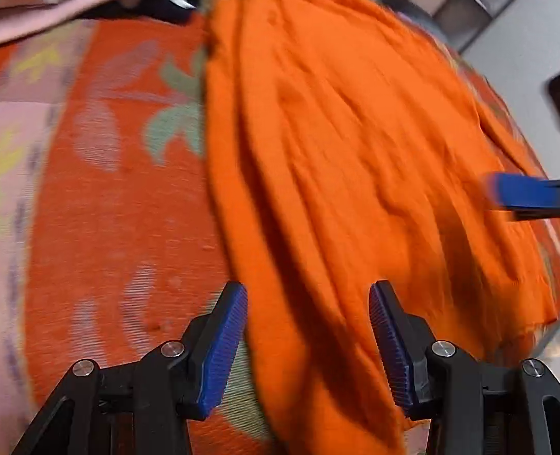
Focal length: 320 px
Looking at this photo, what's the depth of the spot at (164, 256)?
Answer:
About 13.9 centimeters.
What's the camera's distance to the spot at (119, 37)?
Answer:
About 18.3 centimeters.
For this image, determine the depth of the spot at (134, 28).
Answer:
About 19.3 centimeters.
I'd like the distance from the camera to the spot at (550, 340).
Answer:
About 24.8 centimeters.
